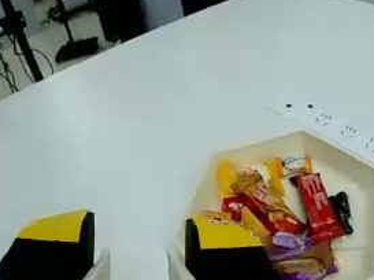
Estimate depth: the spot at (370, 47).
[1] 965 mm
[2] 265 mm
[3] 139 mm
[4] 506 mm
[4] 506 mm

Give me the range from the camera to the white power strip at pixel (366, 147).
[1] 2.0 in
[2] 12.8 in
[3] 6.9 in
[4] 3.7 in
[2] 12.8 in

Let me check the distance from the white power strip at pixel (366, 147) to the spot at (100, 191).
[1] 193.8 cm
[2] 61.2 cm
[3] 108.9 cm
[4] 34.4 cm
[4] 34.4 cm

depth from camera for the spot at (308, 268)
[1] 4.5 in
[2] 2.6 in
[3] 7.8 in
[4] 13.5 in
[3] 7.8 in

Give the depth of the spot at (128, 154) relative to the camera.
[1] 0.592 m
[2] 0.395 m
[2] 0.395 m

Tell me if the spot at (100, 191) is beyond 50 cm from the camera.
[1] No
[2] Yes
[1] No

